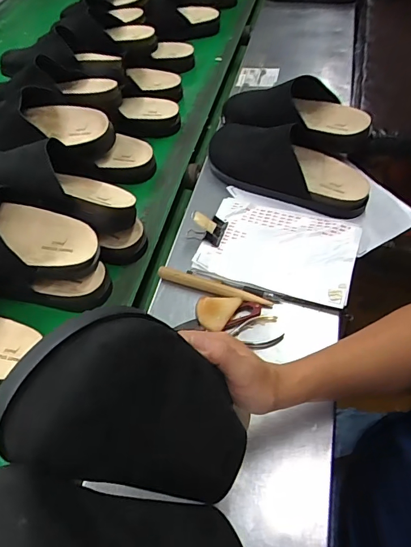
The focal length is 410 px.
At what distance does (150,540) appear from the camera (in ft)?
0.775

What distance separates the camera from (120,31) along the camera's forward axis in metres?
0.910

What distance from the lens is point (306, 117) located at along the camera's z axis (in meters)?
0.733

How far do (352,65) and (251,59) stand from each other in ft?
0.723

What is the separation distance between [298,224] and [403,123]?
27.1 centimetres

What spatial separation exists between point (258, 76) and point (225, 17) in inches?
11.27

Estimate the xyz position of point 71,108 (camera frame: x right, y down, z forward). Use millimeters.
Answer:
(-230, -284, 710)

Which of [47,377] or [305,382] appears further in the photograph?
[305,382]

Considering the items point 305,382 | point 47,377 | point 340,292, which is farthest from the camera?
point 340,292

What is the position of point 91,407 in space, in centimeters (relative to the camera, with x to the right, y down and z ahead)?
(-6.2, 7.3, 22.6)

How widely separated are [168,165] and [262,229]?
0.839 feet

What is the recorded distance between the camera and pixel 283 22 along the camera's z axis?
3.412ft

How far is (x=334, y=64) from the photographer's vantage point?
90.3cm

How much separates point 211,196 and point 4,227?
0.307 meters

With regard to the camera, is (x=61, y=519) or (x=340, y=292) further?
(x=340, y=292)

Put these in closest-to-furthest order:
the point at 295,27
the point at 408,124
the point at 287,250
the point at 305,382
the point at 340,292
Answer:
the point at 305,382 → the point at 340,292 → the point at 287,250 → the point at 408,124 → the point at 295,27

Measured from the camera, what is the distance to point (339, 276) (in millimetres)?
552

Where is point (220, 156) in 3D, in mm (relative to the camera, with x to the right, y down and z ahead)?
(25, -197, 699)

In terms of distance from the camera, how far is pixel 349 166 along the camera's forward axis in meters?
0.650

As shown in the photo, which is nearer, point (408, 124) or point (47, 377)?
point (47, 377)

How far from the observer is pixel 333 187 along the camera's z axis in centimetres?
62.9

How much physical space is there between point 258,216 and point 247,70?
0.450 metres

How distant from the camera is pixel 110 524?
0.725 ft
